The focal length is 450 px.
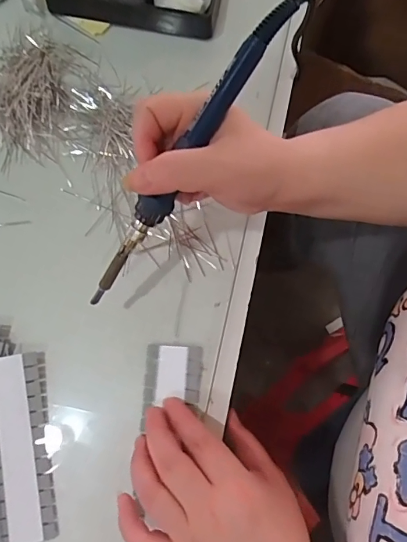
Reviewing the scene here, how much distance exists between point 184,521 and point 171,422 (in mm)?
62

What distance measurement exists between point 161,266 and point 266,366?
2.738 ft

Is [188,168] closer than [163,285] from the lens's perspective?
Yes

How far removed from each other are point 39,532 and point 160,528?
0.288ft

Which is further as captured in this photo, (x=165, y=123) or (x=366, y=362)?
(x=366, y=362)

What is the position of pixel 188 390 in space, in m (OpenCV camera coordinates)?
(-0.010, 0.089, 0.331)

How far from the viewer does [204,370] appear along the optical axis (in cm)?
33.6

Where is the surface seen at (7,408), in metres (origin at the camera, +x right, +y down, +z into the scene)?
(-0.138, 0.097, 0.319)

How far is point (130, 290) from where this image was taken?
354 millimetres

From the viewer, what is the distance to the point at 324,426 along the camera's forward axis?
56.9cm

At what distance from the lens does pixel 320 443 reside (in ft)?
1.831

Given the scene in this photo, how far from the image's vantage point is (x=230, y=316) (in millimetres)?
350

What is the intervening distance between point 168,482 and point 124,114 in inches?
11.50

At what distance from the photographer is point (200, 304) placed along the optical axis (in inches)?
13.76

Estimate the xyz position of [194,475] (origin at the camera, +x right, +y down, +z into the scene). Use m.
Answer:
(-0.005, 0.128, 0.278)

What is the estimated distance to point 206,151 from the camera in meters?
0.254

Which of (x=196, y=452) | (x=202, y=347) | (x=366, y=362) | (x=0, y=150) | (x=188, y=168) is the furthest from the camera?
(x=366, y=362)

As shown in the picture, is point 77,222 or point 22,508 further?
point 77,222

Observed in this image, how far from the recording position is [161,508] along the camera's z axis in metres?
0.277

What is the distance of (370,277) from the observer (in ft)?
1.447

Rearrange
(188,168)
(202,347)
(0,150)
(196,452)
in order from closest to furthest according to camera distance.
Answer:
(188,168), (196,452), (202,347), (0,150)

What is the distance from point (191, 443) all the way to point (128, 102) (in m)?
0.284

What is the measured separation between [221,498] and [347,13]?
111.1 centimetres
